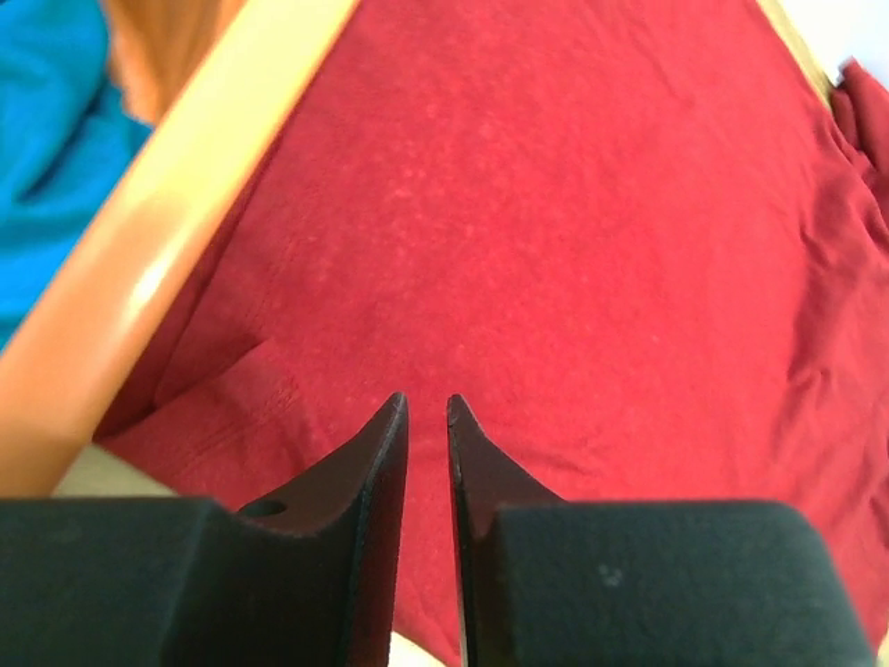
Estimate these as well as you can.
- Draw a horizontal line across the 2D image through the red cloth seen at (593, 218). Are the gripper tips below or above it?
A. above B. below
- B
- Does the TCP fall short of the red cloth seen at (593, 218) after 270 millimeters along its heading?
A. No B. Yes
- A
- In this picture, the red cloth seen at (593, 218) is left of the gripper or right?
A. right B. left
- A
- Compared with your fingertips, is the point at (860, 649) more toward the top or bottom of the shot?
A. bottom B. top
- A
